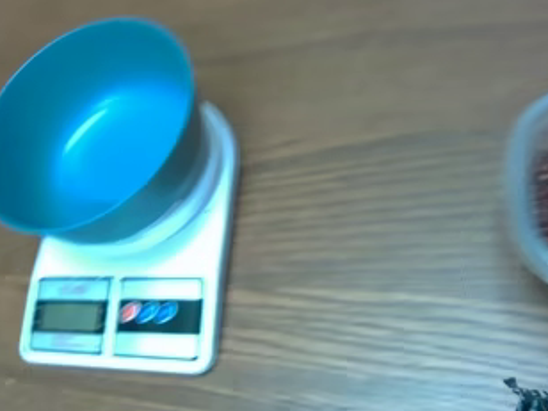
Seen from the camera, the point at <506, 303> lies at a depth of 0.35 m.
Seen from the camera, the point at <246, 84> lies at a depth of 0.48 m.
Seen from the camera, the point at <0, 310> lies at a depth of 0.45 m.
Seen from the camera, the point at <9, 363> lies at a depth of 0.42 m.
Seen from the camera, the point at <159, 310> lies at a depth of 0.39 m.
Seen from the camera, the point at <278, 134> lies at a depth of 0.45 m.
